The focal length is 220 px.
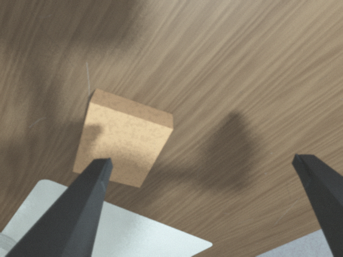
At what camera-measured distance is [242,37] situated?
15.6cm

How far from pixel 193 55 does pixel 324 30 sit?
3.57 inches

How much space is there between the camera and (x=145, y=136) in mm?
182

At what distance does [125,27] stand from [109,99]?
0.176ft

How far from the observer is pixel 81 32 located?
0.15m

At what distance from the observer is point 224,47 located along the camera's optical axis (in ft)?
0.53

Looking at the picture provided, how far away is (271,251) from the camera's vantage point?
2.11 meters

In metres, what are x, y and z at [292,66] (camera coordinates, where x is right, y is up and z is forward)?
(0.091, 0.047, 0.170)

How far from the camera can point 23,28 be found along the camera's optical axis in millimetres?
149

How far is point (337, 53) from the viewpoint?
16.5cm

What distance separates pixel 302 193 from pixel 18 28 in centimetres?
32.7

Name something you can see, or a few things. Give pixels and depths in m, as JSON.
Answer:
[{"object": "box", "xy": [122, 136], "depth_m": 0.182}]

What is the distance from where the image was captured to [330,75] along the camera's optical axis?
6.93 inches

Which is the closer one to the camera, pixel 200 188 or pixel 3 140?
pixel 3 140

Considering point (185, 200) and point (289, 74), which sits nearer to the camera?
point (289, 74)

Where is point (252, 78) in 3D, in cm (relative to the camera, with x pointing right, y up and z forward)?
(6.4, 3.9, 17.6)

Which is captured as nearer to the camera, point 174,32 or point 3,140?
point 174,32

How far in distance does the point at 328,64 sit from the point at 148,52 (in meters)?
0.14
